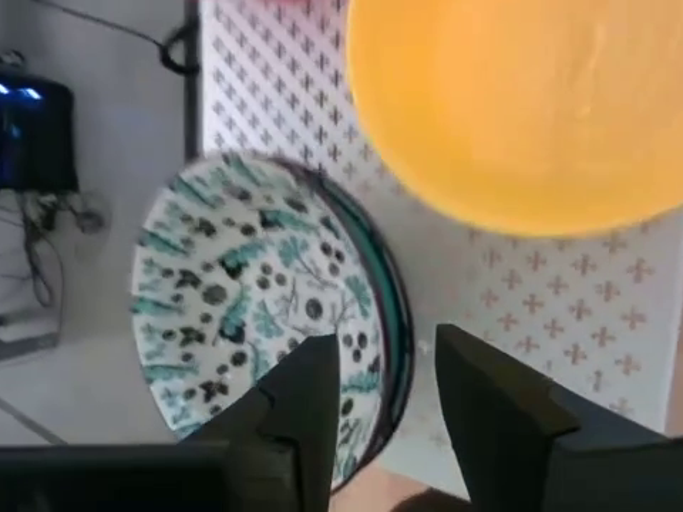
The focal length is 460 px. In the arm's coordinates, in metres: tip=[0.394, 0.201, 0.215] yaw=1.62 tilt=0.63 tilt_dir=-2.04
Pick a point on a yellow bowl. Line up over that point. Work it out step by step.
Yellow bowl: pixel (561, 114)
Spot straight below the gripper: (481, 300)
Offset right in the image ≈ 0.028 m
Offset up in the image ≈ 0.066 m
Image right, in the arm's axes = (cos(yaw), sin(yaw)) = (cos(1.62), sin(1.62)) = (-0.049, 0.999)
Image up, in the arm's axes = (-sin(yaw), cos(yaw)) = (-0.999, -0.049)
Move = offset right * image right + offset up * image up = 0.028 * (-0.049, 0.999) + 0.066 * (-0.999, -0.049) = (-0.067, 0.025) m
Target = tip + move = (0.394, 0.201) + (-0.067, 0.025) = (0.327, 0.226) m
Length of the move = sqrt((-0.067)^2 + 0.025^2) = 0.072 m
Already lined up (within 0.02 m)? 0.072 >= 0.02, so no
